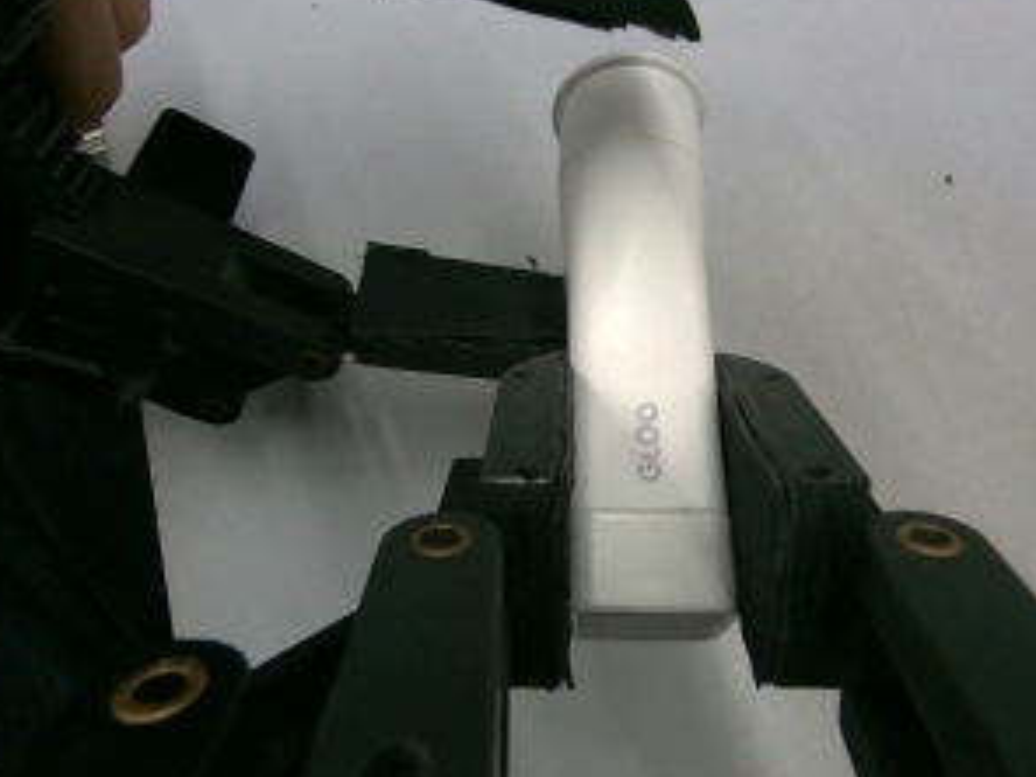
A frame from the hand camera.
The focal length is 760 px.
> Find the distance between the white tube at (638,351) and the camera.
(A) 0.180 m
(B) 0.084 m
(C) 0.123 m
(B)
> Could you tell me the width of the white tube at (638,351)? Report lengths in metres.
0.016 m
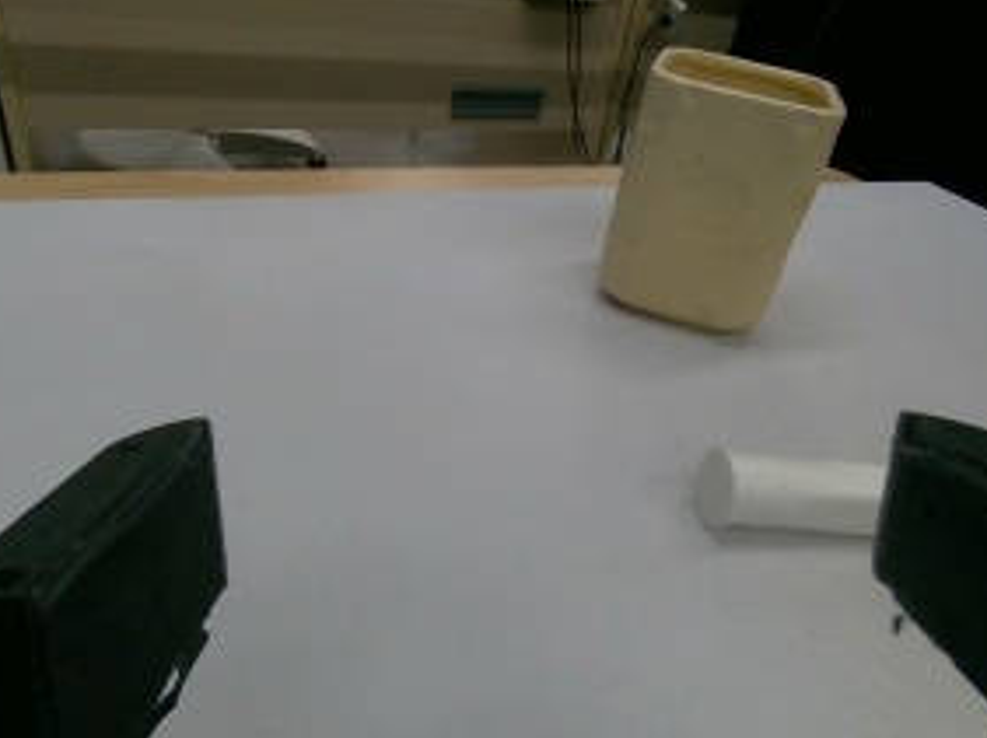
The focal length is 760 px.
> Find the distance between the tube at (792,494) and the camera.
(A) 0.526 m
(B) 0.247 m
(B)
> Could you tell me the width of the cup at (719,187)?
(A) 0.079 m
(B) 0.159 m
(C) 0.224 m
(D) 0.112 m
(A)
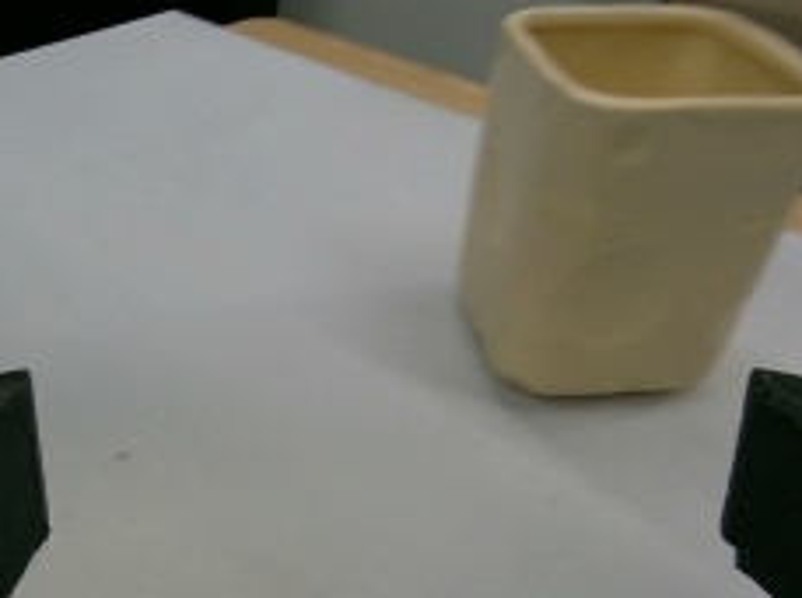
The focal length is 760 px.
> Find the distance between the cream square cup at (642,194) and the camera.
(A) 0.205 m
(B) 0.352 m
(A)
> Could you tell me the width of the cream square cup at (642,194)?
(A) 0.191 m
(B) 0.094 m
(C) 0.391 m
(B)
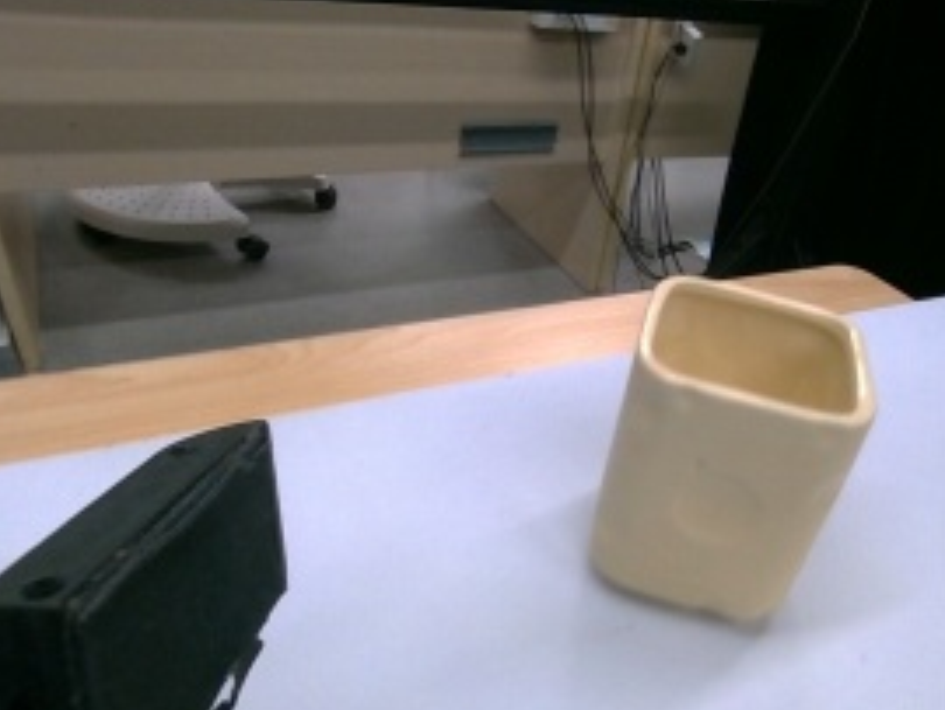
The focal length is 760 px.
> Find the distance between the cup at (729,452) and the camera.
(A) 0.254 m
(B) 0.558 m
(C) 1.227 m
(A)
